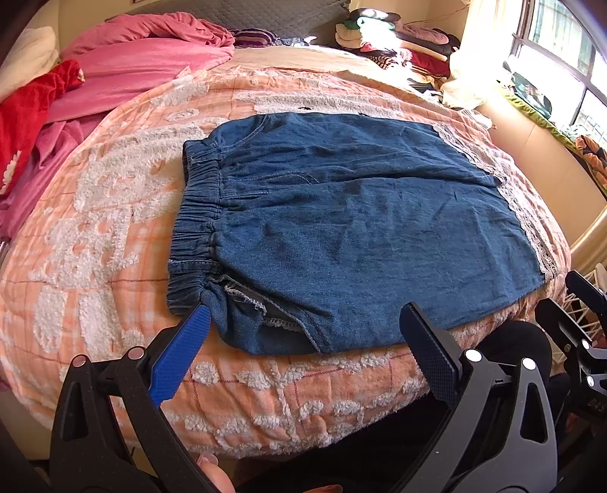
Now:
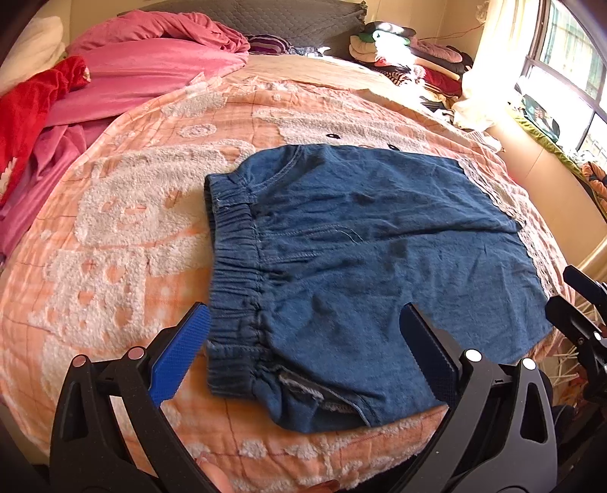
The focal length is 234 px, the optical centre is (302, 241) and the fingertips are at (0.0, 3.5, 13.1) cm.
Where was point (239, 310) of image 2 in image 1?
[197, 233]
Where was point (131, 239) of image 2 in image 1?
[121, 200]
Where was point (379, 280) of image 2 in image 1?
[330, 211]
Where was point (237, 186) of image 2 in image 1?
[209, 147]
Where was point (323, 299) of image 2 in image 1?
[274, 226]
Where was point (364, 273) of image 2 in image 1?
[316, 206]
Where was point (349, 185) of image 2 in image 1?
[310, 141]
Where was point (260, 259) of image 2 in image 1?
[220, 196]
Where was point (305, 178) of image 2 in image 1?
[267, 136]
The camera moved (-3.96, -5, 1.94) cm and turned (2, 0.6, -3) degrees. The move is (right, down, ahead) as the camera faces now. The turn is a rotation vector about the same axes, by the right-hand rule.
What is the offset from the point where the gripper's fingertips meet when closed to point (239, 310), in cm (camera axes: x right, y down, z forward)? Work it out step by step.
Match in image 1: (197, 233)
Lens distortion: too large to triangulate
Estimated depth ≈ 14.4 cm
Right of the camera ≈ -4.1 cm
Down from the camera ≈ 4.5 cm
From the fingertips = (right, down, depth) - fingertips = (-4.1, 4.5, 14.4) - (0.0, 3.5, 13.1) = (-4.1, 1.0, 1.3) cm
Between the fingers? maybe
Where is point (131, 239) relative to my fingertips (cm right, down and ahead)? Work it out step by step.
Match in image 1: (121, 200)
Lens distortion: too large to triangulate
Estimated depth ≈ 18.8 cm
Right of the camera ≈ -17.1 cm
Down from the camera ≈ -0.2 cm
From the fingertips = (right, down, depth) - fingertips = (-17.1, -0.2, 18.8) - (0.0, 3.5, 13.1) = (-17.1, -3.7, 5.7) cm
Between the fingers? no
